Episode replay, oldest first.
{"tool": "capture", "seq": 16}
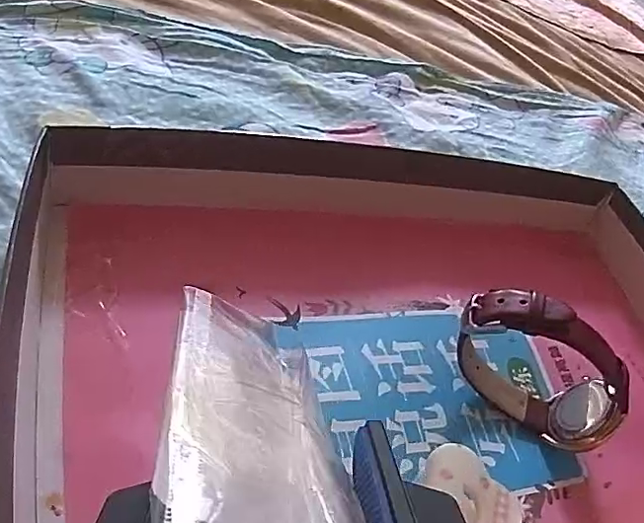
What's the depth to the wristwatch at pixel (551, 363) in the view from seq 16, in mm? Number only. 250
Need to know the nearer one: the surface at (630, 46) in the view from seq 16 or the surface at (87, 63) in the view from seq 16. surface at (87, 63) in the view from seq 16
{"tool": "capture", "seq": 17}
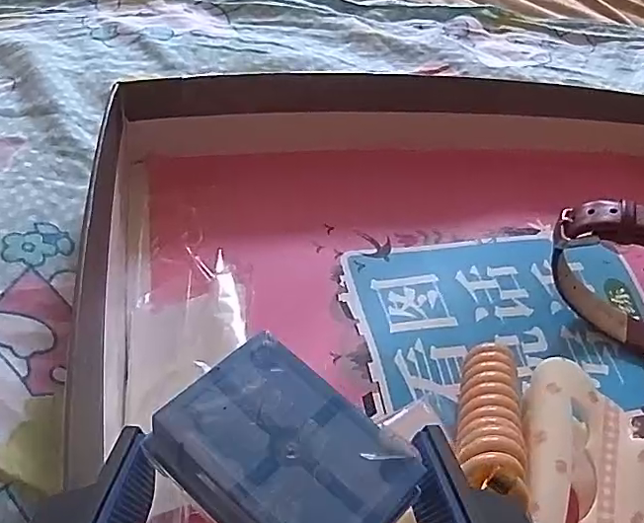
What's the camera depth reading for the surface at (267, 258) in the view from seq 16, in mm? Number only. 248
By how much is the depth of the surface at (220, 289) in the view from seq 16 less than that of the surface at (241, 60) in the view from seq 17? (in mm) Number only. 86
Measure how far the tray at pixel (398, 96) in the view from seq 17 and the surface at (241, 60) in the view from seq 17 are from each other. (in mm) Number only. 103
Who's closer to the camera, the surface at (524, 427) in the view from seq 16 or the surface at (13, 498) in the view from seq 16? surface at (13, 498) in the view from seq 16
